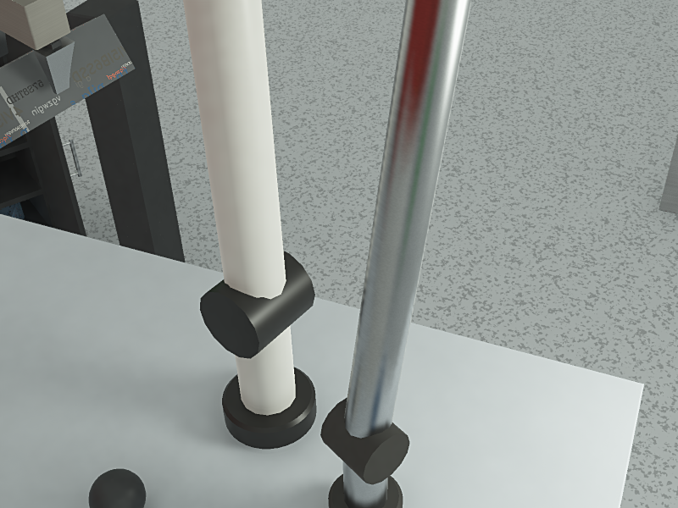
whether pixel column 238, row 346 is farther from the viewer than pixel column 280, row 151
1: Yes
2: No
2

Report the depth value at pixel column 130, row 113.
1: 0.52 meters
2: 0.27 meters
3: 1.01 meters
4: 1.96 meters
4

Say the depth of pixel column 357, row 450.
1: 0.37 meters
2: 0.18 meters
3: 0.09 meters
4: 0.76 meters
4

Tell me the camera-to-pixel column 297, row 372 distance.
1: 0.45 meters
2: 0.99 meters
2

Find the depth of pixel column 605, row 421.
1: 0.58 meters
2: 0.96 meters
2

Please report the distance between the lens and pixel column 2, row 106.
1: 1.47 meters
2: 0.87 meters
2

